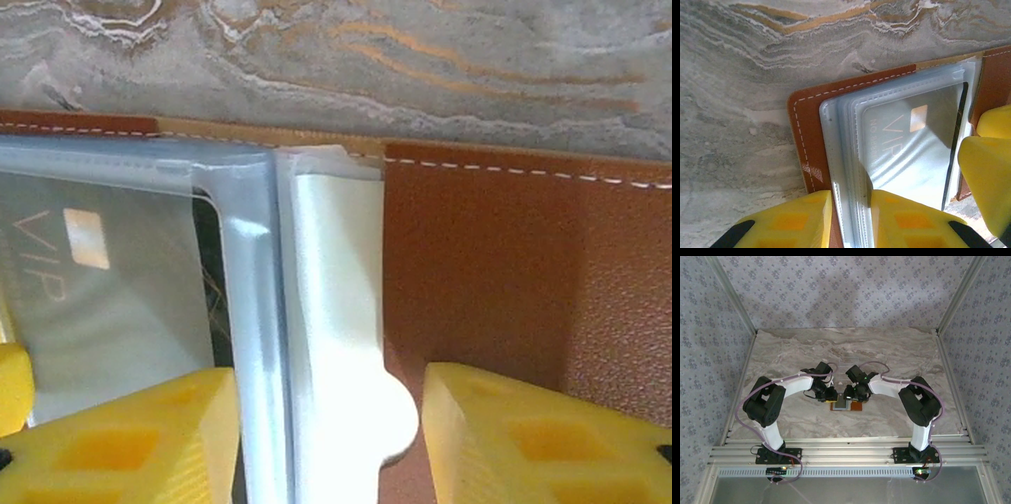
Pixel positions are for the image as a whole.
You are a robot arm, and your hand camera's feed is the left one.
Q: Give me the in-plane correction for aiming the gripper at the silver card located at (100, 282).
A: Left: 4.1 cm, up: 1.5 cm
Q: Give me the in-plane correction for aiming the gripper at the thumb notch located at (396, 418).
A: Right: 1.1 cm, down: 0.7 cm
Q: How much approach distance remains between the fingertips and the silver card located at (100, 282)?
A: 1.1 cm
